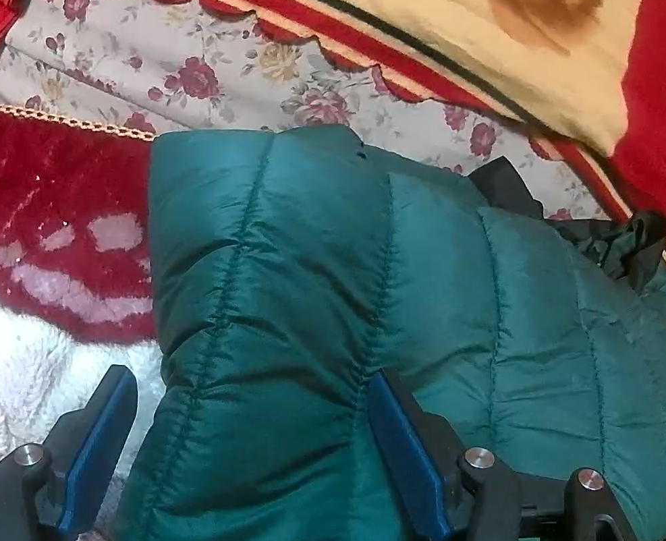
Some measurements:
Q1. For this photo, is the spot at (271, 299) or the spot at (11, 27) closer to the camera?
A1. spot at (271, 299)

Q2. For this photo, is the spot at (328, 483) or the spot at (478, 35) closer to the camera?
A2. spot at (328, 483)

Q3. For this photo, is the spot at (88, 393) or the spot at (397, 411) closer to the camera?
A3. spot at (397, 411)

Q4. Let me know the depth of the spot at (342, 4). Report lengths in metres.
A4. 0.195

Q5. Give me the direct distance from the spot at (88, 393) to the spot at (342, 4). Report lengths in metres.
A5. 0.224

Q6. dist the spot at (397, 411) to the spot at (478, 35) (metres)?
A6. 0.210

